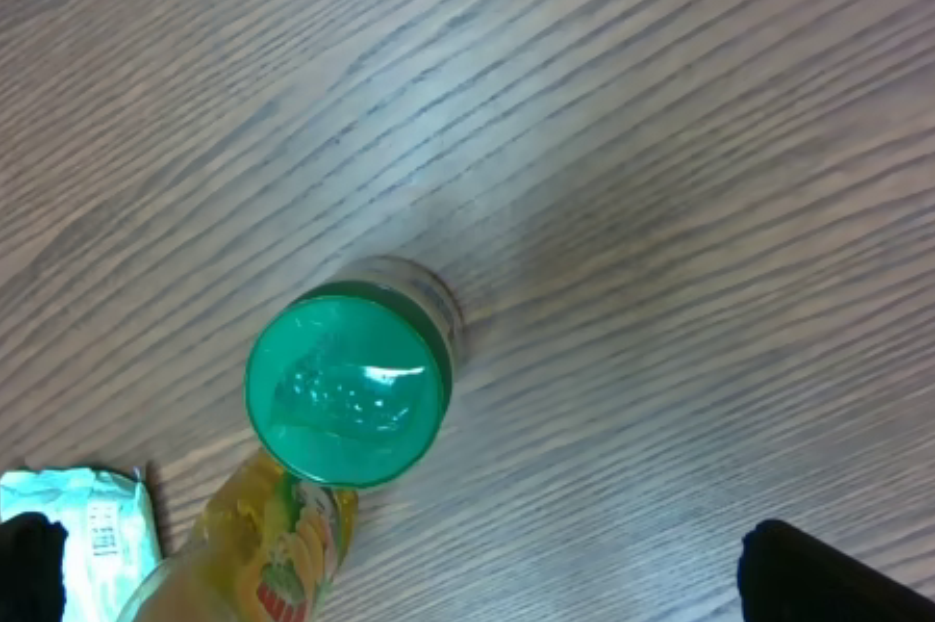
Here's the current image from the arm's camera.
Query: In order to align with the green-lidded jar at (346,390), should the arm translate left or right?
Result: Left!
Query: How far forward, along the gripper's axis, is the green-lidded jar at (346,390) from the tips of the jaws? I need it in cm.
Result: The green-lidded jar at (346,390): 11.1 cm.
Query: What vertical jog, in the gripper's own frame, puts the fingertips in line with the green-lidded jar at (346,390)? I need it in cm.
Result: Shift 4.2 cm down.
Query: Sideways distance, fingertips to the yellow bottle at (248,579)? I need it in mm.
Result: Roughly 57 mm to the left.
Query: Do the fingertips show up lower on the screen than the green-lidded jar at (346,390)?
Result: Yes.
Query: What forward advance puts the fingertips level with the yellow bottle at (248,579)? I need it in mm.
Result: About 95 mm along the axis.
